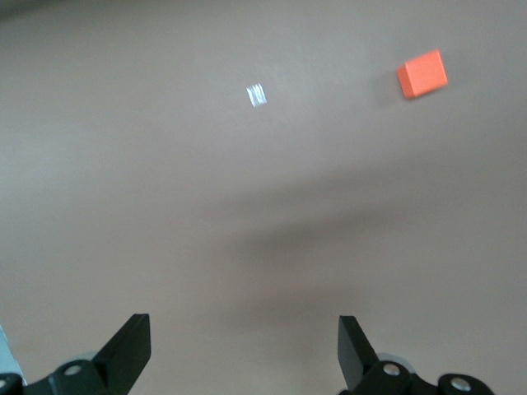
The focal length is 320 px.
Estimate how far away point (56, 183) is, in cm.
61.9
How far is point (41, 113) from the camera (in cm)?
58.8
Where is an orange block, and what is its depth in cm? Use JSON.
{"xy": [422, 76], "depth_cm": 46.8}
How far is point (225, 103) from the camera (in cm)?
54.9
